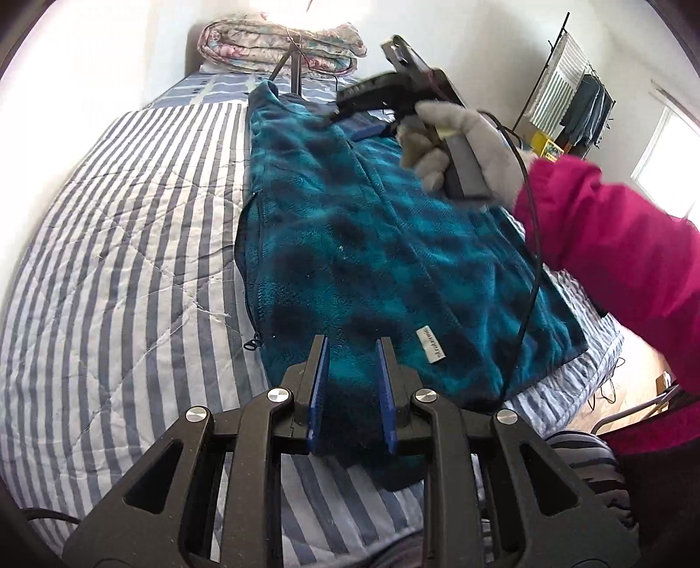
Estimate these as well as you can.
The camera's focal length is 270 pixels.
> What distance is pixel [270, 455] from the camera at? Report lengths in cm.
5.4 cm
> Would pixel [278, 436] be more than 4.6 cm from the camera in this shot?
yep
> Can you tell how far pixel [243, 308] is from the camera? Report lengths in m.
0.197 m
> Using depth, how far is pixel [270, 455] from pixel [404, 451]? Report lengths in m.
0.038 m
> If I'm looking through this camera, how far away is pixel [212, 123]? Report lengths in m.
0.395 m
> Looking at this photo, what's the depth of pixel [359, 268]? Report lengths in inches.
8.8 in
